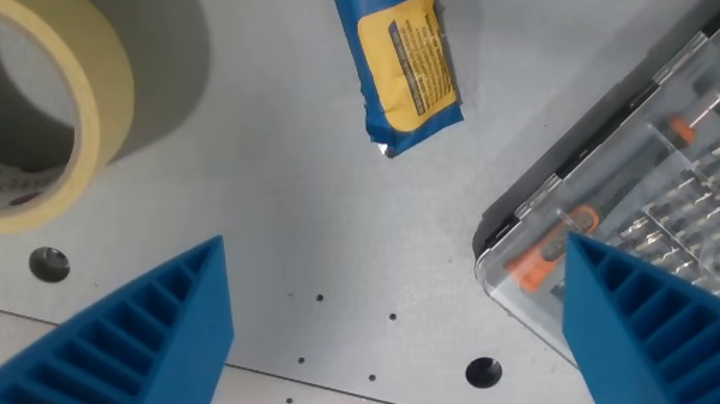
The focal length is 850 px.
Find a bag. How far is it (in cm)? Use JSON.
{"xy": [386, 20], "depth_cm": 32.0}
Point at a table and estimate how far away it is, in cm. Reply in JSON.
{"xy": [299, 224], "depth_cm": 38.7}
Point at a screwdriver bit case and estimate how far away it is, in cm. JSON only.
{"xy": [692, 169], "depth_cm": 35.9}
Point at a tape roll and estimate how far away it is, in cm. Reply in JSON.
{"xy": [31, 96], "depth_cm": 35.9}
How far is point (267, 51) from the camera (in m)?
0.354
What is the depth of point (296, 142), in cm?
37.0
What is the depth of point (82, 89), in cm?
30.9
